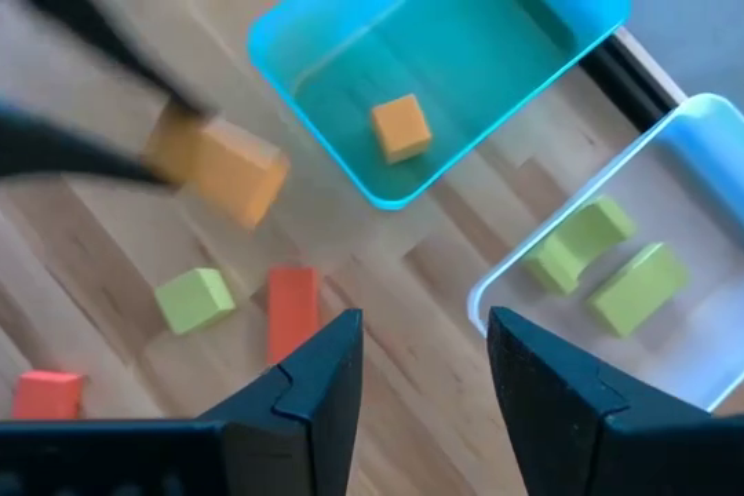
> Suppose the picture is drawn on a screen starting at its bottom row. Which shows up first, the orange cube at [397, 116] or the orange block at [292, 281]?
the orange block
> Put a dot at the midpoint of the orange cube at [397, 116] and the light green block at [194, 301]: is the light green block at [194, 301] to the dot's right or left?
left
